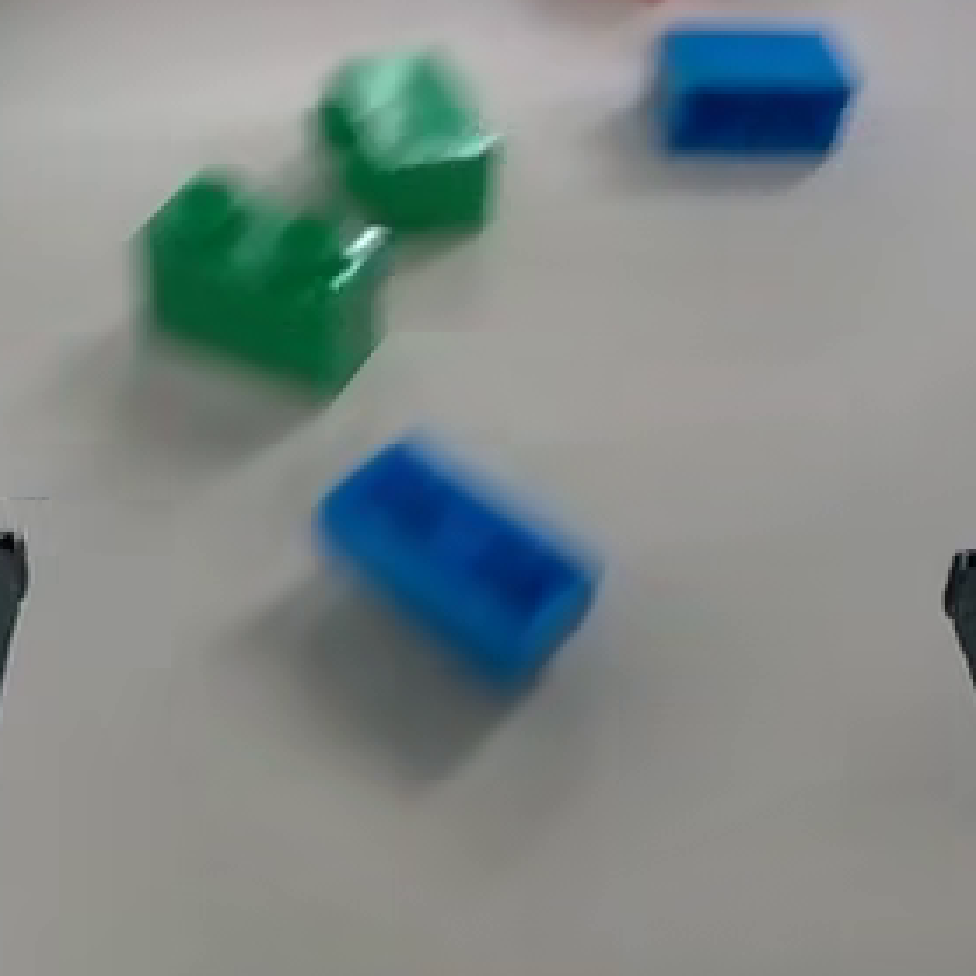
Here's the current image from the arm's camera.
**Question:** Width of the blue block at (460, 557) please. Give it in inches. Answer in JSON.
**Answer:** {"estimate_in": 0.8}

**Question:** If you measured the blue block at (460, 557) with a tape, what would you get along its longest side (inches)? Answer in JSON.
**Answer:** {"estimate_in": 1.4}

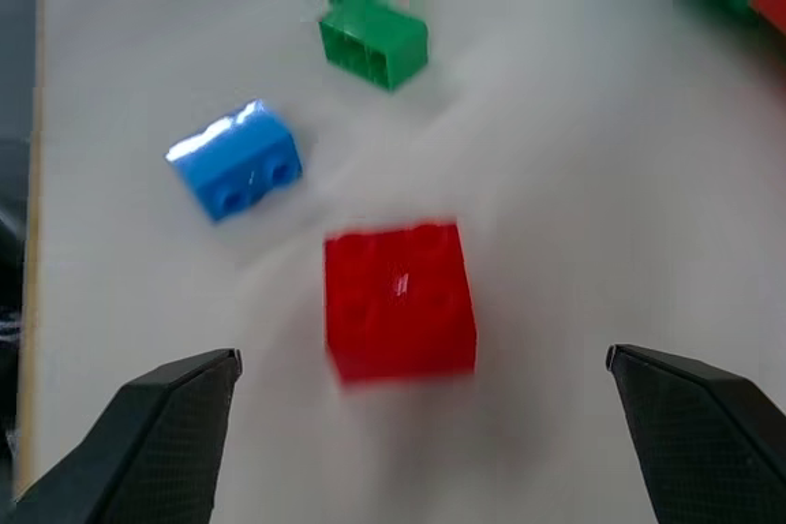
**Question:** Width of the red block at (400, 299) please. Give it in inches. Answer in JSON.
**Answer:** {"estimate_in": 1.3}

